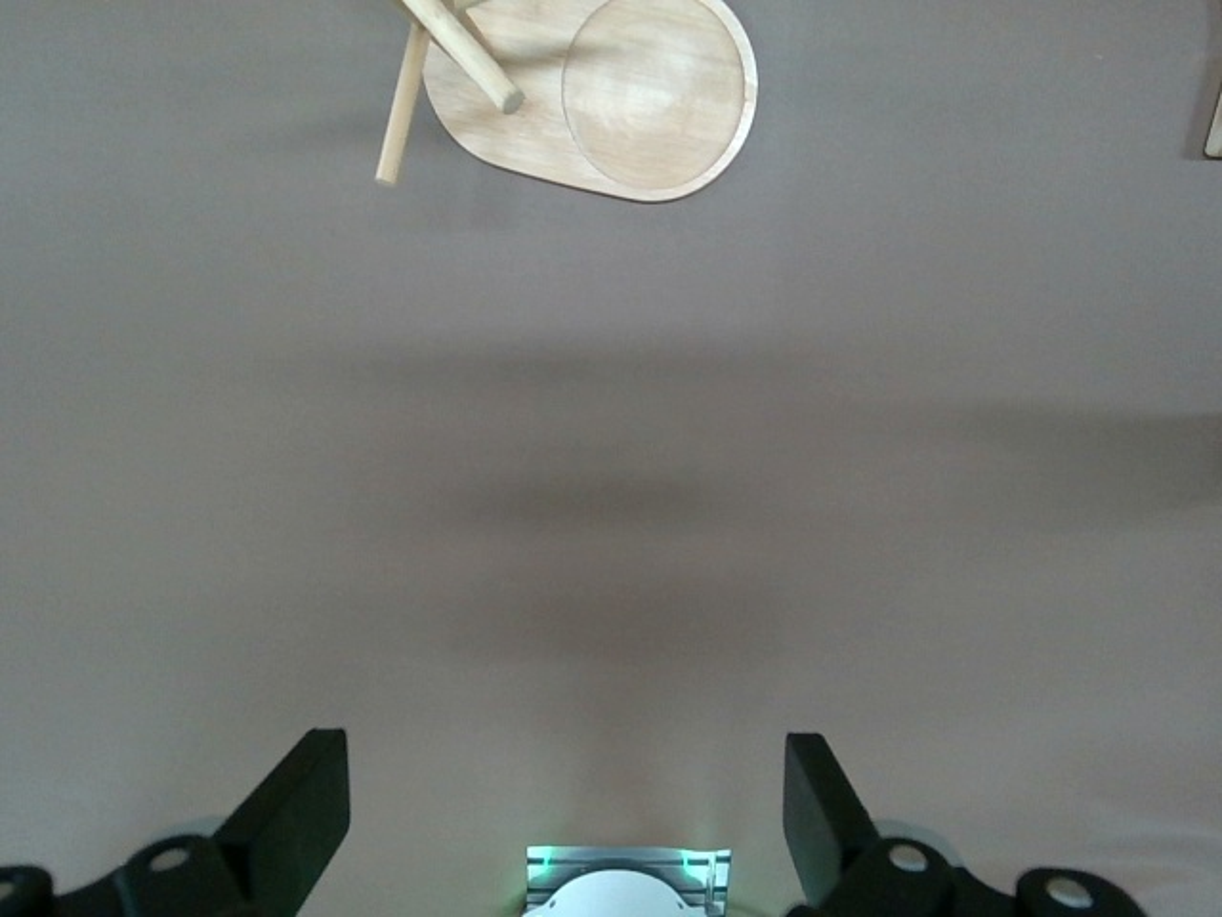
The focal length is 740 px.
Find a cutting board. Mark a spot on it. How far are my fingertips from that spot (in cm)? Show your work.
Where the fingertips would meet: pixel (570, 746), depth: about 16.4 cm
Cutting board: pixel (638, 109), depth: about 48.3 cm
Forward = object depth - fingertip depth = 48.3 - 16.4 = 31.9 cm
Right of the fingertips: about 2.5 cm
Down from the fingertips: about -29.6 cm
Distance = sqrt(forward^2 + right^2 + down^2) = sqrt(31.9^2 + 2.5^2 + (-29.6)^2) = 43.6 cm
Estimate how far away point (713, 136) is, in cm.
48.8
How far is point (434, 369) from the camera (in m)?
0.541
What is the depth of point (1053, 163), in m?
0.497
